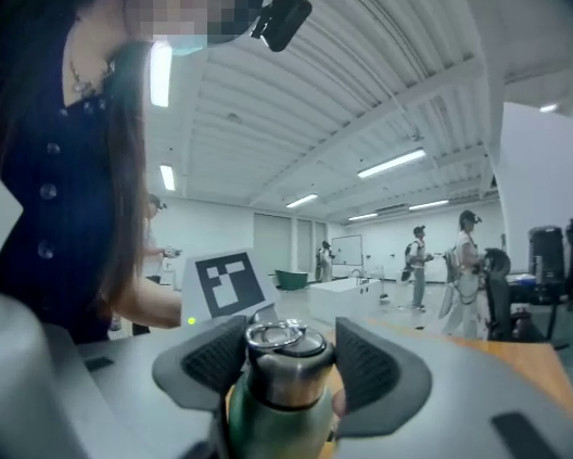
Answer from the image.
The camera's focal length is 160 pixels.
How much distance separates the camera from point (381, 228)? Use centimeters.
463.3 cm.
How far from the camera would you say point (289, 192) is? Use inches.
Its depth is about 172.3 in.
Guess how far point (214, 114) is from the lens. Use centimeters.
That's 175.3 cm.
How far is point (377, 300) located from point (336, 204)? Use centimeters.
They're about 284.0 cm apart.
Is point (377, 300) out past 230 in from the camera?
No
